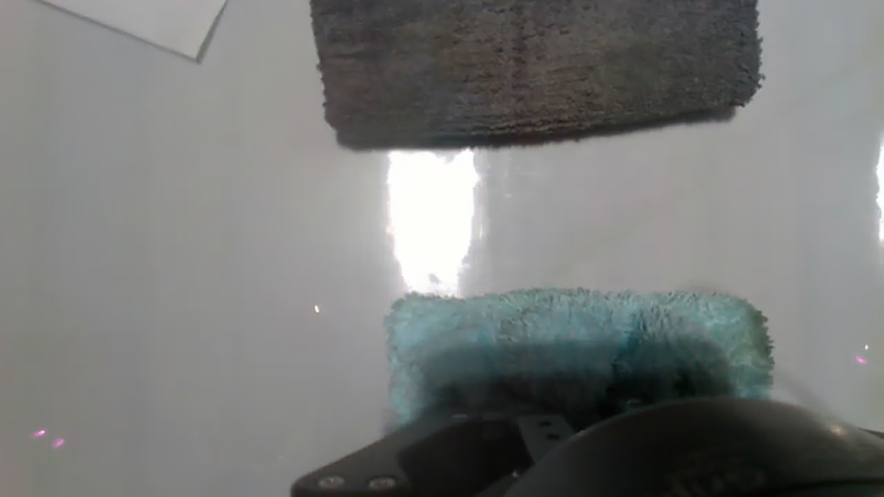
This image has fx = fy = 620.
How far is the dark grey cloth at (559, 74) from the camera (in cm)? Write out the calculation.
Actual size: about 18.6 cm
Edges: (322, 74), (758, 74)
Size in pixels = 758 - 322 = 436 px
Depth = focal length * actual size / size in pixels = 620 * 18.6 / 436 = 26.4 cm
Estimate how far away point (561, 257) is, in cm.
29.8
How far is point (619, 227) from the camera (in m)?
0.299
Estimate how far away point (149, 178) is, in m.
0.300
